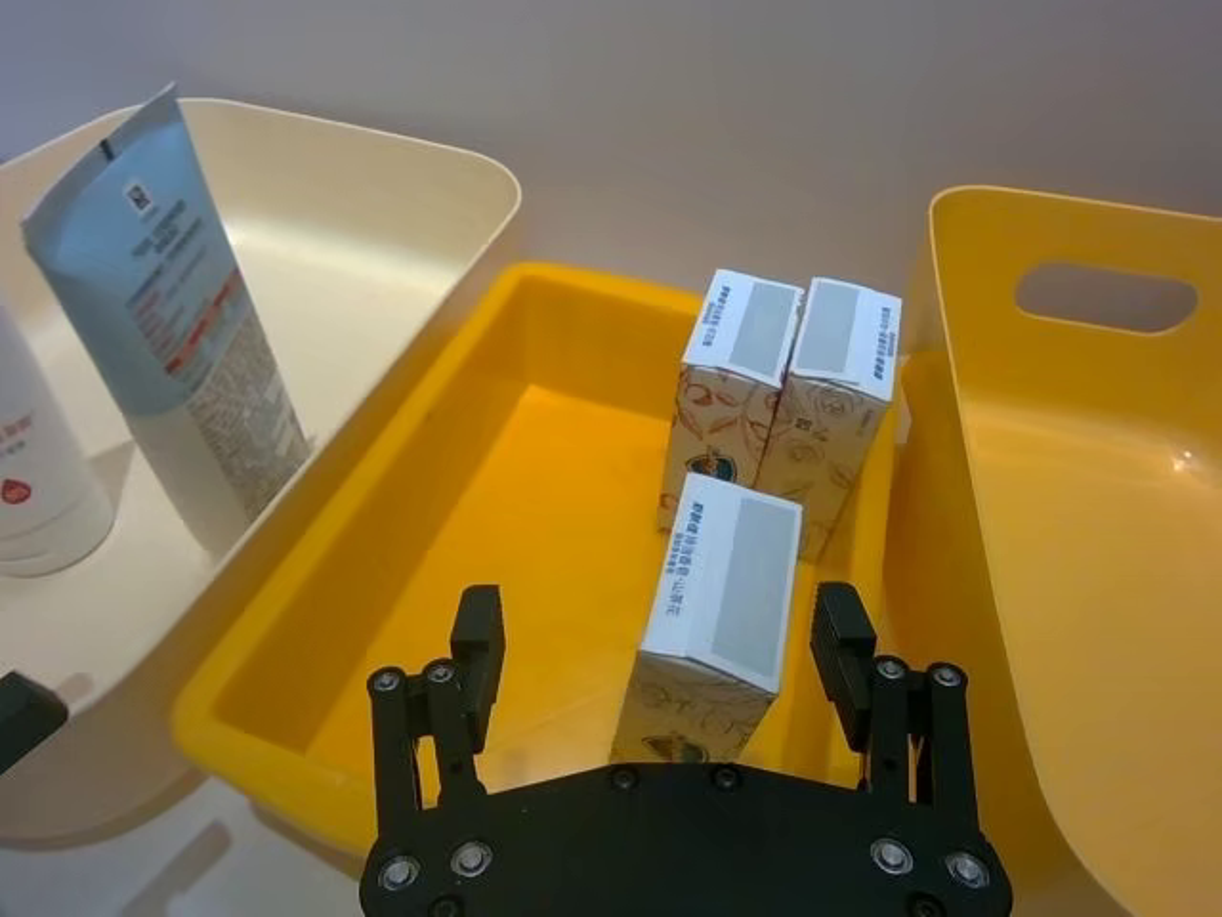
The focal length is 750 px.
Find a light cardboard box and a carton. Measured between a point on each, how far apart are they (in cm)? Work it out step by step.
Light cardboard box: pixel (707, 673), depth ≈ 18.1 cm
Carton: pixel (833, 405), depth ≈ 25.7 cm
Difference across the image ≈ 8.7 cm
Depth difference = 25.7 - 18.1 = 7.6 cm
Distance = sqrt(difference across the image^2 + depth difference^2) = sqrt(8.7^2 + 7.6^2) = 11.6 cm
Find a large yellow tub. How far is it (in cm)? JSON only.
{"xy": [1054, 545], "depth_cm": 34.4}
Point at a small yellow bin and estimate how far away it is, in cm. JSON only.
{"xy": [510, 476], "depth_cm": 34.8}
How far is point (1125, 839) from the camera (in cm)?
26.1
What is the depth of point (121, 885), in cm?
23.1
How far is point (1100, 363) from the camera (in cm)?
36.9
